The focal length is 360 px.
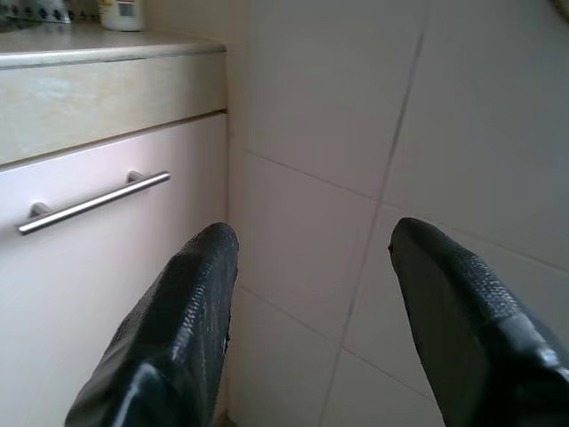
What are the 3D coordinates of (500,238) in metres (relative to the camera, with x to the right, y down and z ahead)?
(0.194, 0.028, 0.322)

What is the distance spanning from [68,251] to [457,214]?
383 millimetres

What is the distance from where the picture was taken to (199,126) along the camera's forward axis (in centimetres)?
43.6

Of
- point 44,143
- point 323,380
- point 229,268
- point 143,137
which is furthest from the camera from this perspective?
point 323,380

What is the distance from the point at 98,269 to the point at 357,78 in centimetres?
34.2

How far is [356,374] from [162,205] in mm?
342

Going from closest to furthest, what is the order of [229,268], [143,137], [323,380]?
[229,268] < [143,137] < [323,380]

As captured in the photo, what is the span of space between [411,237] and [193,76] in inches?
14.74

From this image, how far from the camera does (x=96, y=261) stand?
391mm

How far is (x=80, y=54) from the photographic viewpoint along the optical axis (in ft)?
0.991

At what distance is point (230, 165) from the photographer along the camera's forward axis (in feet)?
1.639

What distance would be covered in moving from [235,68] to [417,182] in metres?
0.254

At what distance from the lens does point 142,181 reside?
37.3 cm

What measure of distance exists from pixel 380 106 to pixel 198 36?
252mm

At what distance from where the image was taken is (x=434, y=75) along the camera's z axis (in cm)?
31.2

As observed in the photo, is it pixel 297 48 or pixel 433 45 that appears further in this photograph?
pixel 297 48

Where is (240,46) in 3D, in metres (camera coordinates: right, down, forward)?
(-0.052, -0.190, 0.423)

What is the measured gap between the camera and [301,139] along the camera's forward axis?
418 millimetres

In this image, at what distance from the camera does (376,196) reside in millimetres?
384

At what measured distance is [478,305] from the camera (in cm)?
6.1

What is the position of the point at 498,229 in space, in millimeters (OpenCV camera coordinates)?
(191, 19, 321)

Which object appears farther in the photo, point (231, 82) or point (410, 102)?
point (231, 82)

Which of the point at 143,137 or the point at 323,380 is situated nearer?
the point at 143,137
